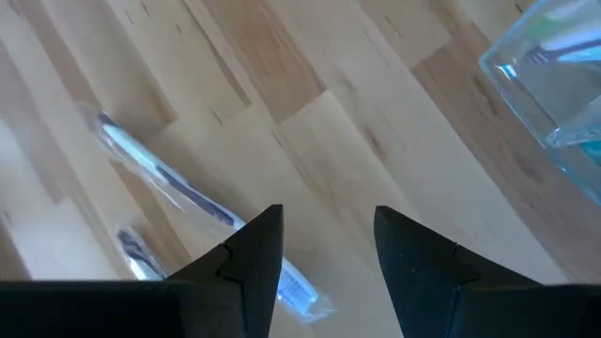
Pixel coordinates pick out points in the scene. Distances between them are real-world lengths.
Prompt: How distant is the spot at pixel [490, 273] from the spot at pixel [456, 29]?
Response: About 160 mm

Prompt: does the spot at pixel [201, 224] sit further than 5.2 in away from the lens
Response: Yes

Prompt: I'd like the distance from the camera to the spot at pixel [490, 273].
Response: About 61 mm

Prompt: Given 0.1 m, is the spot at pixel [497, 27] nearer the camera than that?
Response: No

